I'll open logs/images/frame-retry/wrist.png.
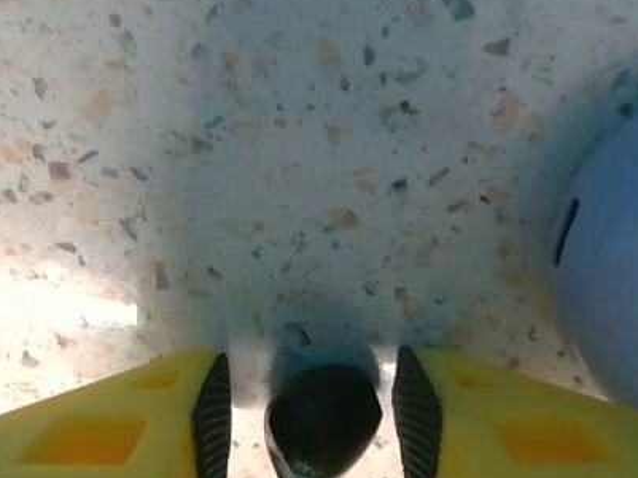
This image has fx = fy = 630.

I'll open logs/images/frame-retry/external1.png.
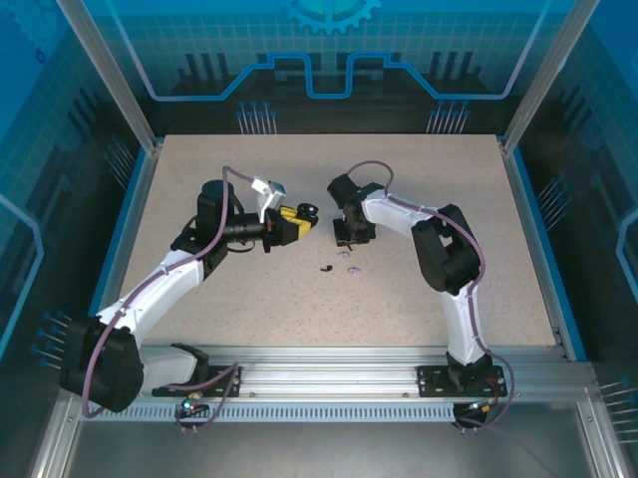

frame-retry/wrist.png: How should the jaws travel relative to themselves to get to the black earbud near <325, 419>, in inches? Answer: 0.1 in right, 0.0 in down and 0.3 in back.
